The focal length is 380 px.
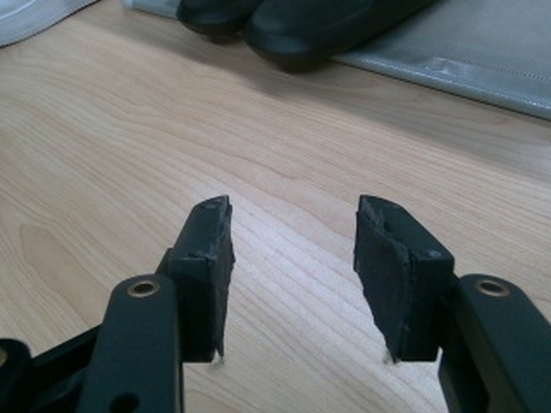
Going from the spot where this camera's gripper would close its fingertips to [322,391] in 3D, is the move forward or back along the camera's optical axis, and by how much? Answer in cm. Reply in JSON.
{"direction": "forward", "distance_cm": 5.0}

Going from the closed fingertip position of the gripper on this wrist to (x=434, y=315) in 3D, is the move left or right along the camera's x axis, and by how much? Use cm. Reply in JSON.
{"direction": "right", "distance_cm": 2.6}

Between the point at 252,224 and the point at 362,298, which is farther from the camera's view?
the point at 252,224

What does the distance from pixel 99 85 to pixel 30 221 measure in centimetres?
14.5

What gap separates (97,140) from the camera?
29.3 cm

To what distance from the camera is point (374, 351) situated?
16.7 cm

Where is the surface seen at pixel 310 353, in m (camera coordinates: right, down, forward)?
(0.016, 0.068, 0.172)

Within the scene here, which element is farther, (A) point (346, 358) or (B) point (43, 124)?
(B) point (43, 124)

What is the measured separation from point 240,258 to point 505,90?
18.6cm

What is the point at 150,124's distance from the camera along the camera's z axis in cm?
28.9

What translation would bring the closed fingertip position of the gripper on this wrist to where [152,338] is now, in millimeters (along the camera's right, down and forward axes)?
(-25, 14, -55)

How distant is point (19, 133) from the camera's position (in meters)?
0.322

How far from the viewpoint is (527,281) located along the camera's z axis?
0.170m

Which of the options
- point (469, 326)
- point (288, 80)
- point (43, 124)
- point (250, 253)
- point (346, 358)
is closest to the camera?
point (469, 326)

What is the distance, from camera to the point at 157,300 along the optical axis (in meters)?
0.066

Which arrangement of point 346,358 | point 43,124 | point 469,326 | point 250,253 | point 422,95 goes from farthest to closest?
point 43,124
point 422,95
point 250,253
point 346,358
point 469,326

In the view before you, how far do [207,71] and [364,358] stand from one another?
0.827 ft

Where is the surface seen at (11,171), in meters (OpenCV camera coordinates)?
(-0.214, -0.029, 0.295)

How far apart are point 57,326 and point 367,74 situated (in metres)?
0.256

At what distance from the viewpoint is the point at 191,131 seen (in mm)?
274

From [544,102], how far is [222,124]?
0.652ft

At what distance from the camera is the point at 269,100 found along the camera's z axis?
0.275 metres

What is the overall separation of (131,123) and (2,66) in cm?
23.3

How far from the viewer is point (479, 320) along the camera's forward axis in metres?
0.061

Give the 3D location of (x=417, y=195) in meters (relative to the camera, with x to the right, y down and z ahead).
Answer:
(0.077, -0.006, 0.206)

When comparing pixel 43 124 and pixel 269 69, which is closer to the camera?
pixel 269 69

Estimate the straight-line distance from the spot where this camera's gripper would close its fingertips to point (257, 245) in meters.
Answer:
0.100
